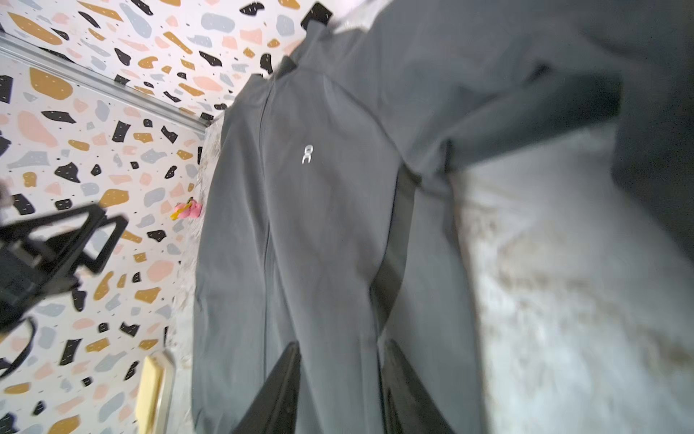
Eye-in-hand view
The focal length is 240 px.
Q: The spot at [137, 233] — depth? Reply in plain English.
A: The camera is 64.8 centimetres from the spot at [137, 233].
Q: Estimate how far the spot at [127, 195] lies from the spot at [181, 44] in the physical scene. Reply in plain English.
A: Estimated: 40.2 centimetres.
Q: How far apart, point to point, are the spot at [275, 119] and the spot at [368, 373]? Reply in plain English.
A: It comes to 29.3 centimetres.
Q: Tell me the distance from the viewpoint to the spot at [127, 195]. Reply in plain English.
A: Around 63.5 centimetres.
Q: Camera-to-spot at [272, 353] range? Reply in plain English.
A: The camera is 27.7 centimetres from the spot at [272, 353].
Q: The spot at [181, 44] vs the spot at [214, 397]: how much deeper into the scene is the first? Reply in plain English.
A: Estimated 11.7 centimetres.
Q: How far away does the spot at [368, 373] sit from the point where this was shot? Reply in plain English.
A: I'd say 17.9 centimetres.
